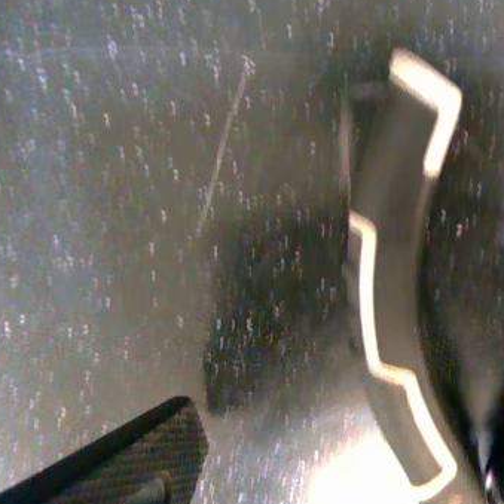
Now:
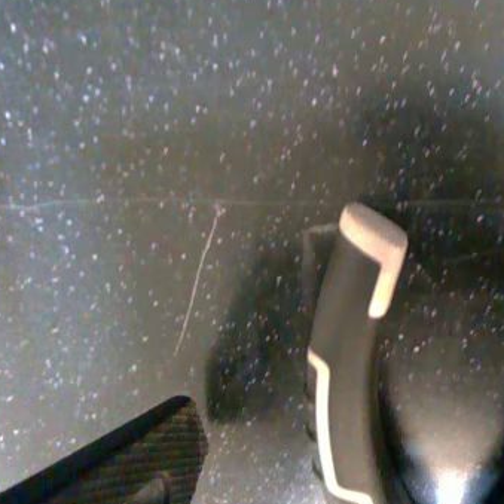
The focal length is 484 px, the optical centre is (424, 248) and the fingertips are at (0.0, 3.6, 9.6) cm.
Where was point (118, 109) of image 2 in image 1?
out of view
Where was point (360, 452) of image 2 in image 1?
[406, 321]
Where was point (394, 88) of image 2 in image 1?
out of view
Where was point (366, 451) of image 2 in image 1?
[412, 321]
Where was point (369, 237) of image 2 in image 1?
[423, 82]
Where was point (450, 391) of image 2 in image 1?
[493, 274]
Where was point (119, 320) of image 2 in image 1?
[135, 192]
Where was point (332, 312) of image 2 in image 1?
[383, 168]
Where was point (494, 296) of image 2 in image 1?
out of view
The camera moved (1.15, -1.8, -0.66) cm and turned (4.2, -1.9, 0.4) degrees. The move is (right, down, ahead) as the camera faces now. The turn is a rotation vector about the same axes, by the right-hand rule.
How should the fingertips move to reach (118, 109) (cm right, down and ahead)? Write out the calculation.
Same point in image 1: out of view, so can't triangulate
Depth ≈ 8.7 cm
Right of the camera = (x − centre x) × depth ÷ focal length = (118 − 424) × 8.7 ÷ 484 = -5.5 cm
Down from the camera = (y − centre y) × depth ÷ focal length = (109 − 248) × 8.7 ÷ 484 = -2.5 cm
Offset = (right, down, depth) − fingertips = (-5.5, -2.5, 8.7) − (0.0, 3.6, 9.6) = (-5.5, -6.1, -0.9) cm
Is that point where the fingertips would close? no
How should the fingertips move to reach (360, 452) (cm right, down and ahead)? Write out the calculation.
Same point in image 1: (406, 321)
Lens distortion: small
Corrected for the turn = (406, 321) rotated by (-4.2, 1.9, -0.4) degrees = (423, 358)
Shift in y = 358 − 452 = -94 px
Pixels from centre = 358 − 248 = 110 px
Depth = (focal length × move down − pixels from centre × move ahead) ÷ shift = (484 × (-1.8) − 110 × (-0.66)) ÷ (-94) = (-871.2 − (-72.6)) ÷ (-94) = -798.6 ÷ (-94) = 8.5 cm
Right of the camera = (x − centre x) × depth ÷ focal length = (360 − 424) × 8.5 ÷ 484 = -1.1 cm
Down from the camera = (y − centre y) × depth ÷ focal length = (452 − 248) × 8.5 ÷ 484 = 3.6 cm
Offset = (right, down, depth) − fingertips = (-1.1, 3.6, 8.5) − (0.0, 3.6, 9.6) = (-1.1, 0.0, -1.1) cm
Is that point where the fingertips would close? yes
